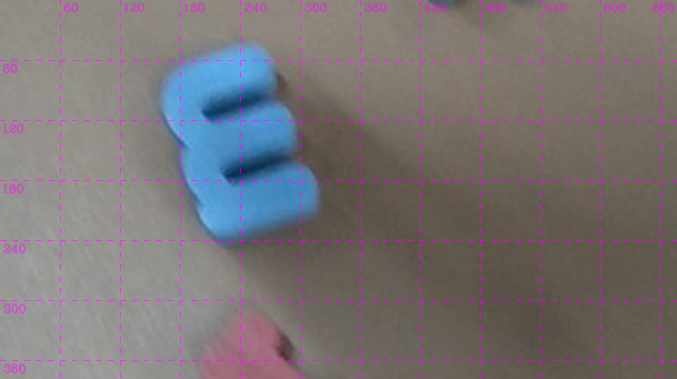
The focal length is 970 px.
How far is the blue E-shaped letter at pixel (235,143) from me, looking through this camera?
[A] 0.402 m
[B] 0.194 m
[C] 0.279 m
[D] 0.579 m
[B]
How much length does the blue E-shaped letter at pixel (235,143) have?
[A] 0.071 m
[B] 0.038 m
[B]
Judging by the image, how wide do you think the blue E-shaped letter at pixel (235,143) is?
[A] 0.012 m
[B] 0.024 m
[B]
